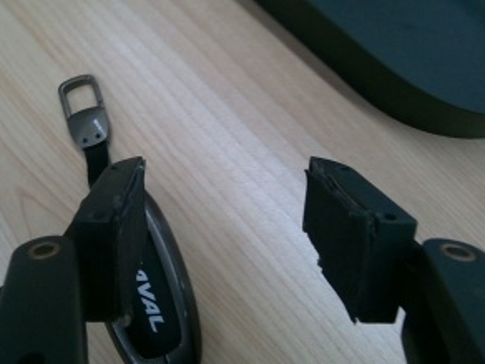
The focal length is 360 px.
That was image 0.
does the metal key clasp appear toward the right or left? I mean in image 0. left
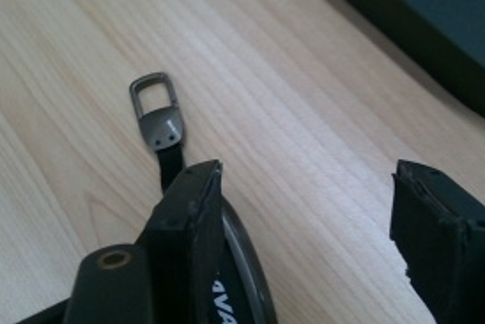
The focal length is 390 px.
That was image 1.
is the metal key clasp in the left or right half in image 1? left
